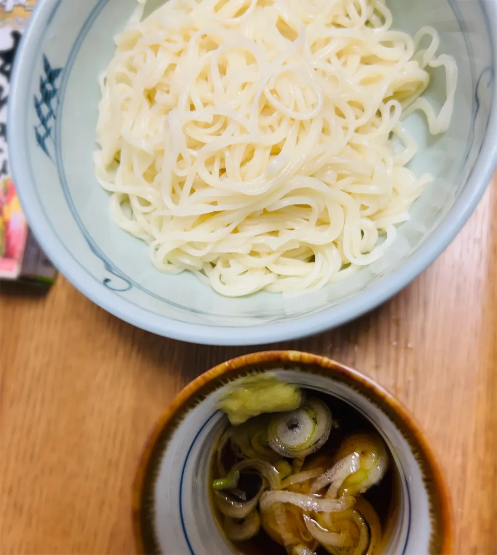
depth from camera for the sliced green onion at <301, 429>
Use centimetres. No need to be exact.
18cm

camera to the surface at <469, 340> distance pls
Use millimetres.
203mm

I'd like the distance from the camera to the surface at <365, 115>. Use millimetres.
196mm

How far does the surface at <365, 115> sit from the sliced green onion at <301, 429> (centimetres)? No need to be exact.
8cm

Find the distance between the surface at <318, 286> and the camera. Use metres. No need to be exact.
0.19m

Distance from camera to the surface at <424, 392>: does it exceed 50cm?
No

